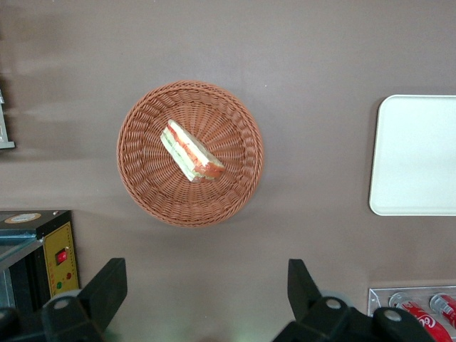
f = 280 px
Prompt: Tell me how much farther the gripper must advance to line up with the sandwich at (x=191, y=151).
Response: 34.8 centimetres

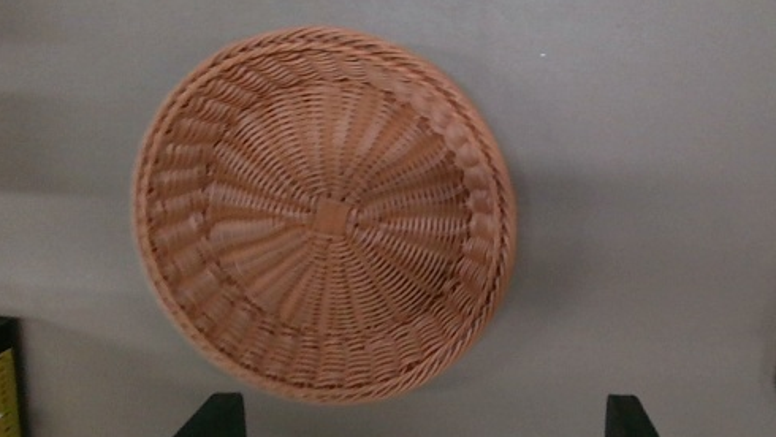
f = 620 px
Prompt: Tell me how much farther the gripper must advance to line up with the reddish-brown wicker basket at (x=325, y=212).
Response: 34.8 centimetres

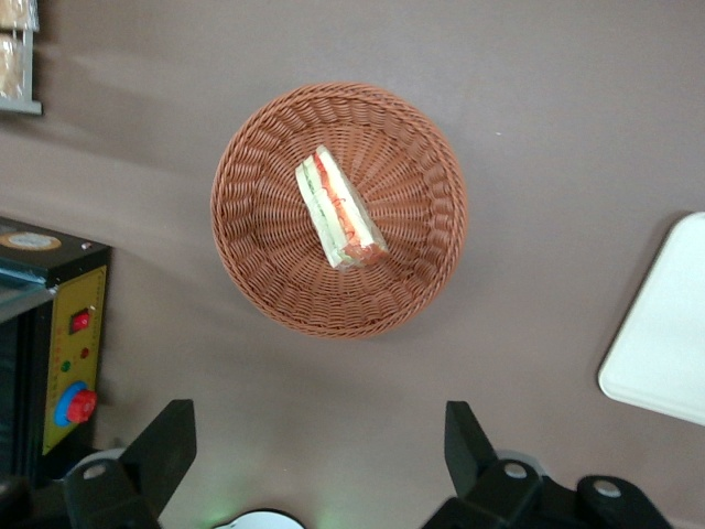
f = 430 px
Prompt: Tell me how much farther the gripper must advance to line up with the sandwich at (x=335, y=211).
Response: 29.8 centimetres

